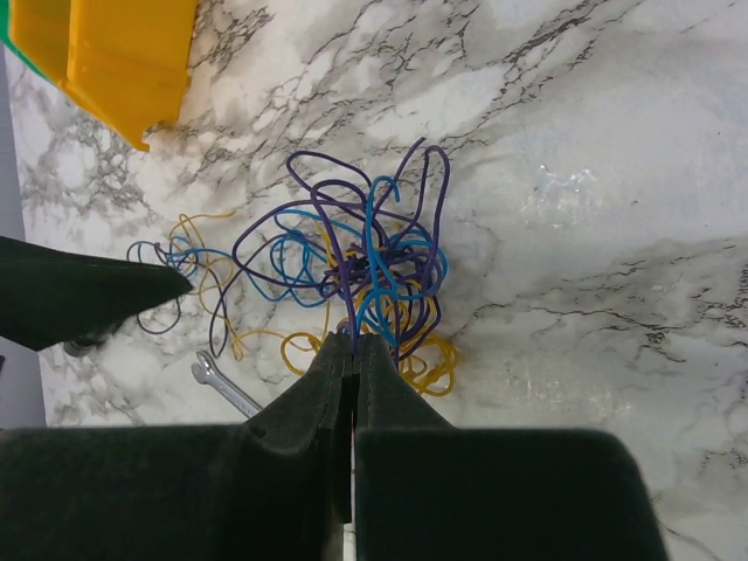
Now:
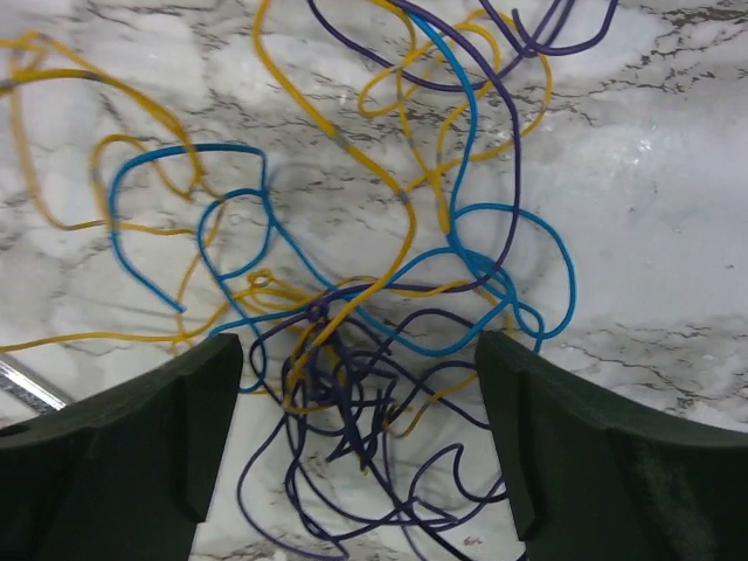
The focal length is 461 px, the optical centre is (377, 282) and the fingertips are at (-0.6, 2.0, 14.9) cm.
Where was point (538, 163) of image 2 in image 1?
[462, 181]
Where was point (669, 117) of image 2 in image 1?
[534, 116]
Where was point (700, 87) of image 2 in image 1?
[546, 88]
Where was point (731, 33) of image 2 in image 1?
[550, 47]
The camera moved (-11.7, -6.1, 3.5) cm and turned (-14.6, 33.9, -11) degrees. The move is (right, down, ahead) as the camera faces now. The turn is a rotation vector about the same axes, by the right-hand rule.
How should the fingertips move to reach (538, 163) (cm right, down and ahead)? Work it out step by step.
Match in image 1: (462, 181)
Lens distortion: small
With the camera's turn undone = (462, 181) rotated by (14.6, -33.9, 11) degrees = (207, 27)
Parallax in x = 207 - 538 = -331 px
Pixels from centre = 207 - 377 = -170 px
Depth = (focal length · move right - pixels from centre · move ahead) / parallax = (461 · (-11.7) - (-170) · 3.5) / (-331) = (-5393.7 - (-595)) / (-331) = -4798.7 / (-331) = 14.5 cm
Right of the camera = (x - centre x) · depth / focal length = (538 - 377) · 14.5 / 461 = 5.1 cm
Down from the camera = (y - centre y) · depth / focal length = (163 - 282) · 14.5 / 461 = -3.7 cm
From the fingertips = (right, down, depth) - fingertips = (5.1, -3.7, 14.5) - (-0.6, 2.0, 14.9) = (5.7, -5.7, -0.4) cm
Between the fingers? no
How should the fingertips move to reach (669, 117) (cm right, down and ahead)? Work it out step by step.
Match in image 1: (534, 116)
Lens distortion: small
With the camera's turn undone = (534, 116) rotated by (14.6, -33.9, 11) degrees = (299, -14)
Parallax in x = 299 - 669 = -370 px
Pixels from centre = 299 - 377 = -78 px
Depth = (focal length · move right - pixels from centre · move ahead) / parallax = (461 · (-11.7) - (-78) · 3.5) / (-370) = (-5393.7 - (-273)) / (-370) = -5120.7 / (-370) = 13.8 cm
Right of the camera ≈ 8.9 cm
Down from the camera ≈ -5.0 cm
From the fingertips = (right, down, depth) - fingertips = (8.9, -5.0, 13.8) - (-0.6, 2.0, 14.9) = (9.5, -7.0, -1.1) cm
Between the fingers? no
